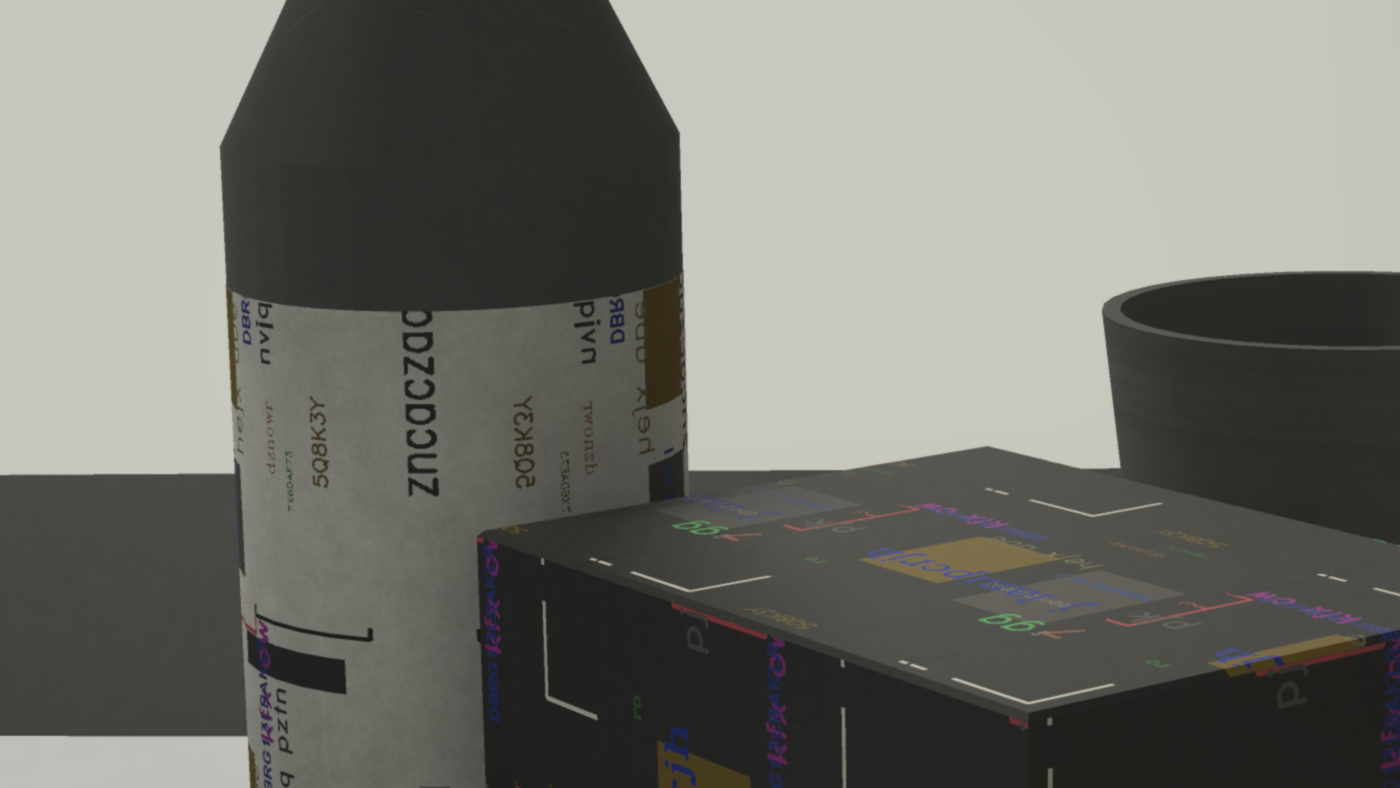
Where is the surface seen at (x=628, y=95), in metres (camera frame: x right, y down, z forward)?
(-0.010, -0.042, 0.495)

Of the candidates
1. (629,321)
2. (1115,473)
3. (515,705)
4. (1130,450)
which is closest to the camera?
(515,705)

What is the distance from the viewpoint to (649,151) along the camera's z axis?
1.623 ft

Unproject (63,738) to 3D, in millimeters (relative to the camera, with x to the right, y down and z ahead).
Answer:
(-131, 71, 717)

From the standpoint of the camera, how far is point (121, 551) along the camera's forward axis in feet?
15.21

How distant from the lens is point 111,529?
4770 millimetres

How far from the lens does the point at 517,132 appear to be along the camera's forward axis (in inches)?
18.93

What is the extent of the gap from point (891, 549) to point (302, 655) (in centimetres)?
9.7

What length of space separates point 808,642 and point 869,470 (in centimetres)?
9.4

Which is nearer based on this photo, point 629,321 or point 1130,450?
point 629,321

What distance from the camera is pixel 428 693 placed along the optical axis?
0.49 metres

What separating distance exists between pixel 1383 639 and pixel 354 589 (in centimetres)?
15.6

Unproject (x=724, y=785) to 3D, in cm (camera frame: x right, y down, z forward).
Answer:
(0.3, 4.7, 42.2)

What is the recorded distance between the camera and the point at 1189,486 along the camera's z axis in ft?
1.82

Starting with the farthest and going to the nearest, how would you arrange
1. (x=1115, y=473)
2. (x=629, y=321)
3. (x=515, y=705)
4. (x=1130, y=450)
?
(x=1115, y=473)
(x=1130, y=450)
(x=629, y=321)
(x=515, y=705)

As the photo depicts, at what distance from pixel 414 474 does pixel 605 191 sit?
0.05m

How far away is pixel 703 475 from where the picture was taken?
197.99 inches

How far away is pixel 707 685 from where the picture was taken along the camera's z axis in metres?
0.42

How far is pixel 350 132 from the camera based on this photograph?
481 mm

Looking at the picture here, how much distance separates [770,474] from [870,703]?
4632 millimetres

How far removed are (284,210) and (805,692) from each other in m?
0.12

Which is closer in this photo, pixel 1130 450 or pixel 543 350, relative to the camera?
pixel 543 350
